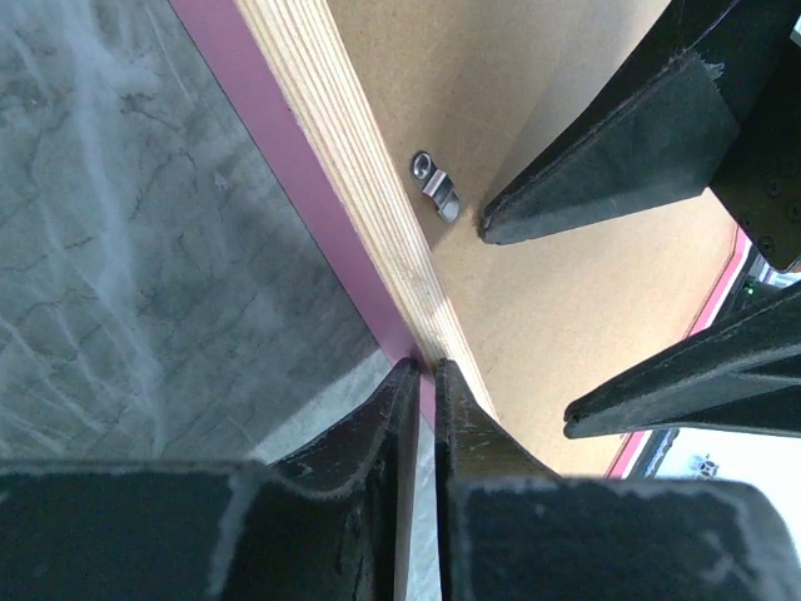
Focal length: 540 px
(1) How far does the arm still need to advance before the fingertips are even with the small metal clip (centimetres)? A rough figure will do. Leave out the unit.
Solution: 3
